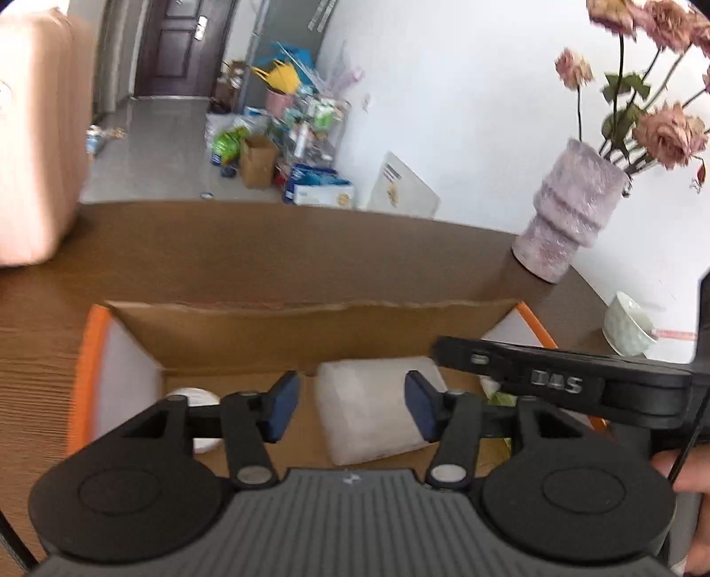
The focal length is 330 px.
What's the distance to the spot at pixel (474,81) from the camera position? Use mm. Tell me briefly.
About 878 millimeters from the camera.
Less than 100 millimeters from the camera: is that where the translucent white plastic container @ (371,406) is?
Nope.
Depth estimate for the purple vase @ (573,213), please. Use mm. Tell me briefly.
It's 420 millimeters away.
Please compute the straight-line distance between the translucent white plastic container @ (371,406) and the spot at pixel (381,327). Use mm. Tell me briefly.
approx 61 millimeters
